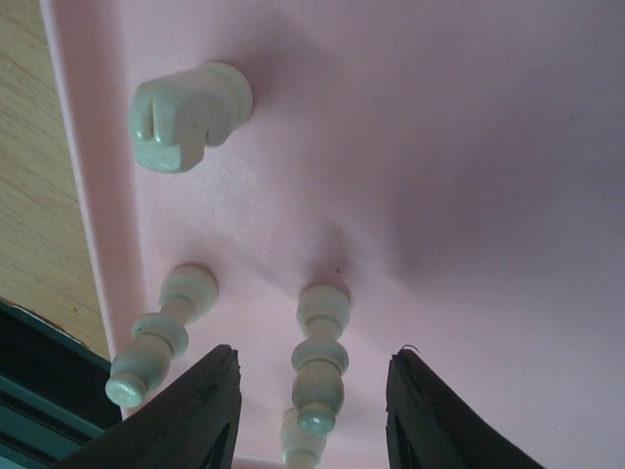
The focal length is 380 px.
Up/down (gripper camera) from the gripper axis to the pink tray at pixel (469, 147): Up
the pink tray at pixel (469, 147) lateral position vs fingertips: Right: 1.5 inches
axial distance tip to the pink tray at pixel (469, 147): 0.9 inches
